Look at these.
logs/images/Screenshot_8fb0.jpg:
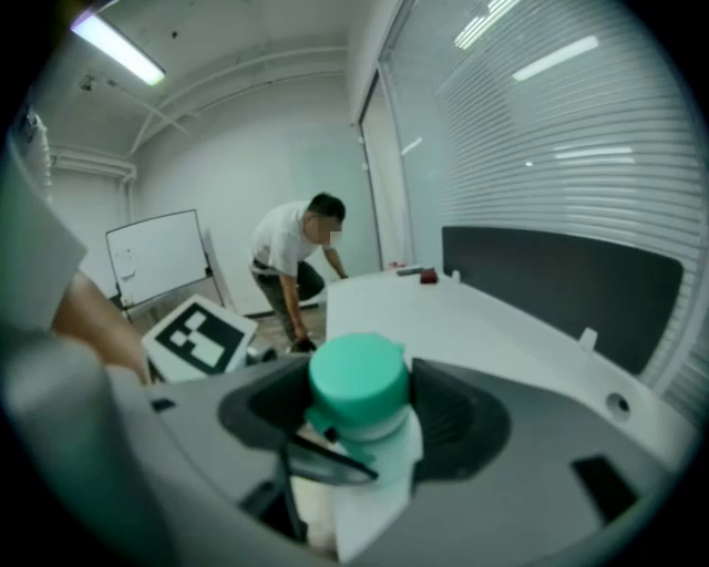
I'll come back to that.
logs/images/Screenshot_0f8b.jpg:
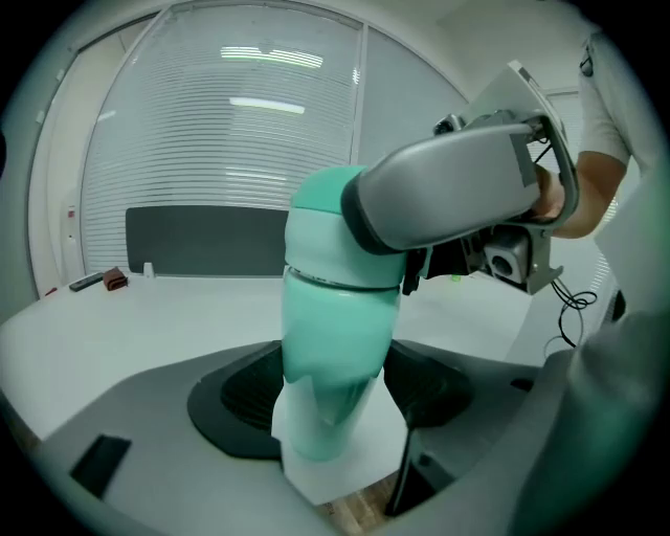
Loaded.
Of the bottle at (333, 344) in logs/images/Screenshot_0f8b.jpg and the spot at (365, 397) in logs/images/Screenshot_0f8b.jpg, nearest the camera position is the bottle at (333, 344) in logs/images/Screenshot_0f8b.jpg.
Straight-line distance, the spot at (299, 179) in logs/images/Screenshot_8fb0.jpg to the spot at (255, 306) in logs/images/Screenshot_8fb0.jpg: 1.94 metres.
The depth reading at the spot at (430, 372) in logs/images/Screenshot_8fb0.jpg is 0.07 metres.
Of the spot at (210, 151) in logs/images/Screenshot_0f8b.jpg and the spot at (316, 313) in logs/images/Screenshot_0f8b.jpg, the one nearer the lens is the spot at (316, 313) in logs/images/Screenshot_0f8b.jpg.
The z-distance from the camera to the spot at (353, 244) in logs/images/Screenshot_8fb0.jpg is 2.06 metres.
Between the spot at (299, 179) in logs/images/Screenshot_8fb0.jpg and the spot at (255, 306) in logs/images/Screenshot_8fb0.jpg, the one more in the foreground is the spot at (299, 179) in logs/images/Screenshot_8fb0.jpg.
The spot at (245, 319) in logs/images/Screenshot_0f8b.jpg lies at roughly 0.31 metres from the camera.
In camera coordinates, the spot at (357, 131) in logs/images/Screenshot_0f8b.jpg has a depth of 0.58 metres.
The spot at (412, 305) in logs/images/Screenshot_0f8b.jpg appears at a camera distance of 0.48 metres.
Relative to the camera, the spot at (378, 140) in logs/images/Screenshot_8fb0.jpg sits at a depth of 1.75 metres.
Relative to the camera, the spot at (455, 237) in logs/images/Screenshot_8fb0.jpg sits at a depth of 0.65 metres.
